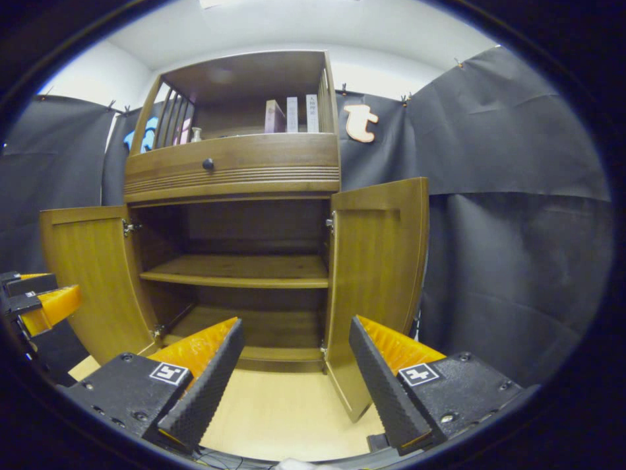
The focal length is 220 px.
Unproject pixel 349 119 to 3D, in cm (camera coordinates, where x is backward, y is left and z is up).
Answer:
(-98.9, -21.2, 72.2)

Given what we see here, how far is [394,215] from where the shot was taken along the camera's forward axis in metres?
0.218

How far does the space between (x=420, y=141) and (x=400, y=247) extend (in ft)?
3.568

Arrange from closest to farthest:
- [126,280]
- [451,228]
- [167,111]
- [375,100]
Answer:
[126,280] → [167,111] → [451,228] → [375,100]

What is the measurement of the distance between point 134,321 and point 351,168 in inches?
45.16

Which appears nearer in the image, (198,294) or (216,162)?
(216,162)

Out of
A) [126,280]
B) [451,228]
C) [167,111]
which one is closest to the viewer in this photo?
[126,280]

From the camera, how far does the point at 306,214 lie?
32.45 inches

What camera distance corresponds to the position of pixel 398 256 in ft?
0.687

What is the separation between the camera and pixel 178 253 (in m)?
0.682

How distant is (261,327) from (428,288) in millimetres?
860

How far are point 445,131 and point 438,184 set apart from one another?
1.015 ft

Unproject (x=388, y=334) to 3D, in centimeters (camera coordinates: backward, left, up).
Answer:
(-11.4, -4.9, -7.0)

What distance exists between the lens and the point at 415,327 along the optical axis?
104.5 centimetres

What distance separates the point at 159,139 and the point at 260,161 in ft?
1.566

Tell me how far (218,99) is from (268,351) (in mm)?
1150

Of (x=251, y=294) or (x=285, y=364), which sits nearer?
(x=285, y=364)

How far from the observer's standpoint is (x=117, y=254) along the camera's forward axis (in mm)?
359

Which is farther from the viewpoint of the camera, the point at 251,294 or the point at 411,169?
the point at 411,169

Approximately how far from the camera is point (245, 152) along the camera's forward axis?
0.419 metres

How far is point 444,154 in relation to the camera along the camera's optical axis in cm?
77.8

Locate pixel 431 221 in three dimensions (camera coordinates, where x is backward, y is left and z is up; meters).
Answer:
(-0.975, -0.622, 0.082)

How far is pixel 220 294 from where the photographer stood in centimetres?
82.7
